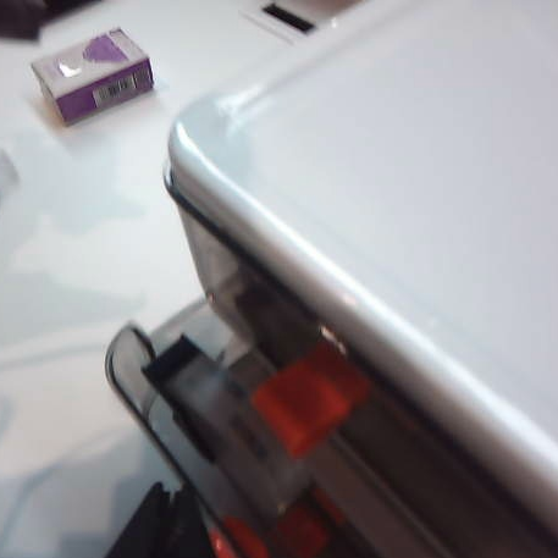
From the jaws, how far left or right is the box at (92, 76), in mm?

About 93 millimetres left.

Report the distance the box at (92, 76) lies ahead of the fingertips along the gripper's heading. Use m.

The box at (92, 76): 0.351 metres.

